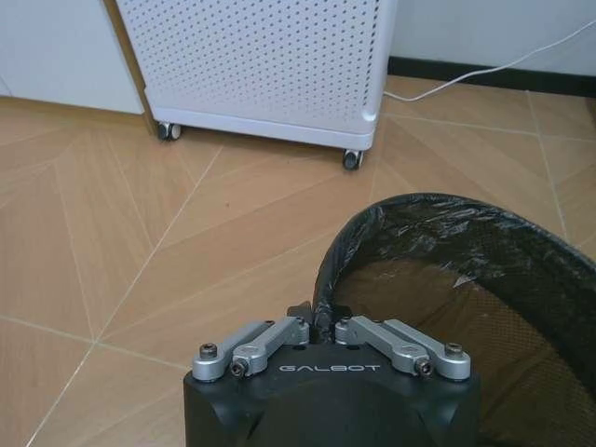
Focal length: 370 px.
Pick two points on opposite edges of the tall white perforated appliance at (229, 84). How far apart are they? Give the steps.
Actual size ≈ 54.1 cm
Edge pixels: (145, 84), (383, 84)
Size in pixels = 383 - 145 = 238 px
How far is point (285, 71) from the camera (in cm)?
73.9
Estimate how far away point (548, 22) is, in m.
0.968
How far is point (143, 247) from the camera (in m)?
0.737
